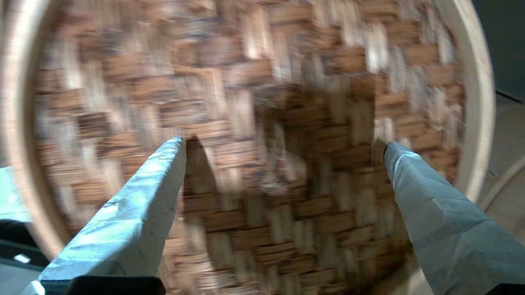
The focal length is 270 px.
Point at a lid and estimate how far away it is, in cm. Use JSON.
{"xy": [254, 82], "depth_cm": 13.7}
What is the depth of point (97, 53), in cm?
13.6
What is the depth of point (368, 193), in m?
0.153
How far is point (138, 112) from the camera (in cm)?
14.0
